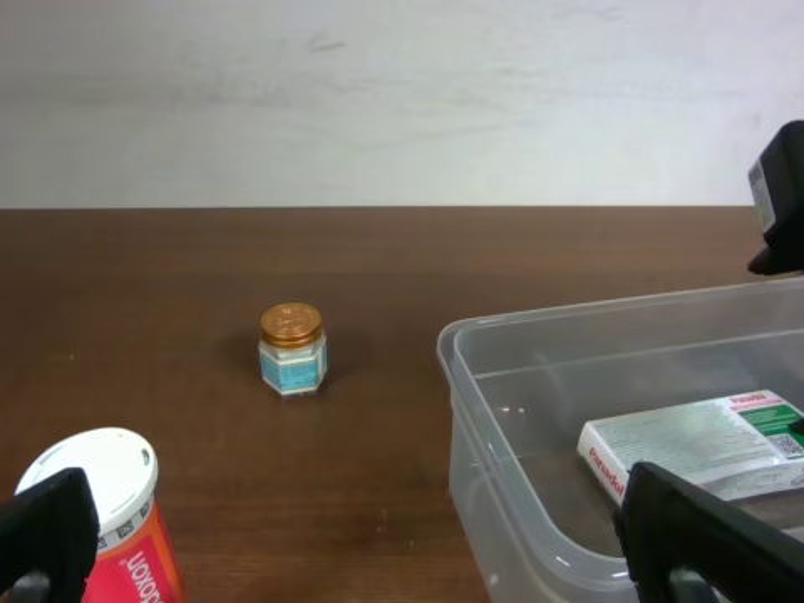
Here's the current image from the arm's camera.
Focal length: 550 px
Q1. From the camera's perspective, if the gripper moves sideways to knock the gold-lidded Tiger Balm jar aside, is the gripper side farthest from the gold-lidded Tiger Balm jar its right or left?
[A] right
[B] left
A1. A

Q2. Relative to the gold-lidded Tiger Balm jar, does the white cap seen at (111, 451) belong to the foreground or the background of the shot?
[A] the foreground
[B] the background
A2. A

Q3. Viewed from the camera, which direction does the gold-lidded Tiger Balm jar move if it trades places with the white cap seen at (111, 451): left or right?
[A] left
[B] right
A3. A

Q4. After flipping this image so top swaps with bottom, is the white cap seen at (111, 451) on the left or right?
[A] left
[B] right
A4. A

